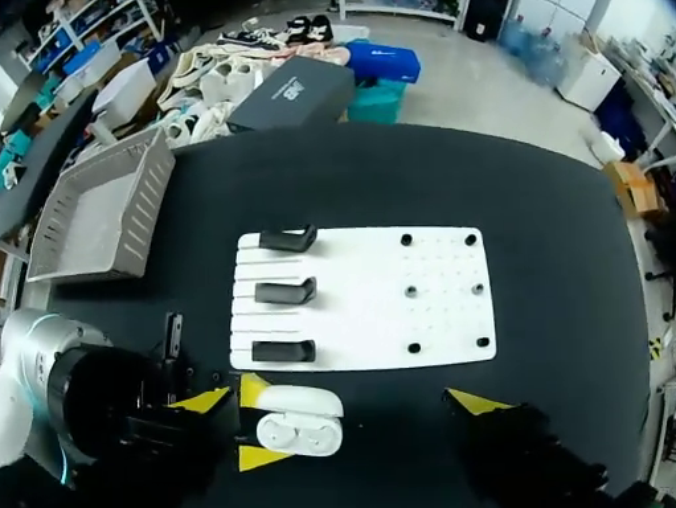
How distant is the board at (x=361, y=299) from point (x=405, y=216) (cm)? Answer: 12.1
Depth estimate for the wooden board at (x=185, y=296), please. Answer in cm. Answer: Wooden board not found
Point to any case, then give the depth in cm. Answer: (x=298, y=431), 13.1 centimetres
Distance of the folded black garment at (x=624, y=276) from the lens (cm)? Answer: Folded black garment not visible
